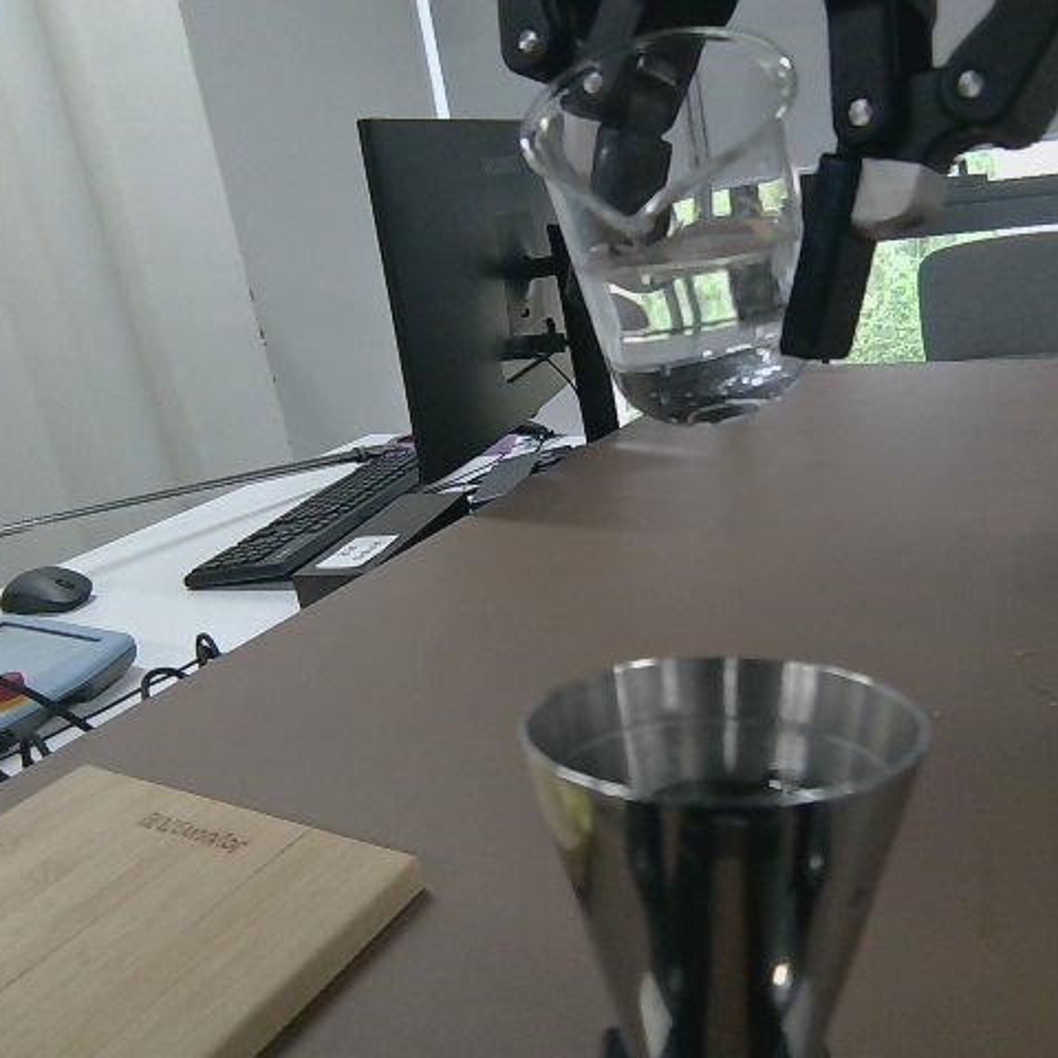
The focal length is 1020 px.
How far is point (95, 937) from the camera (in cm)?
41.5
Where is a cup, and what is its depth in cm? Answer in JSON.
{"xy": [660, 153], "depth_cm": 18.2}
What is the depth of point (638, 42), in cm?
18.5
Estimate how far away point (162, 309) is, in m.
2.358
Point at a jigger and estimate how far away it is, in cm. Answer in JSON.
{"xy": [761, 902], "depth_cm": 12.1}
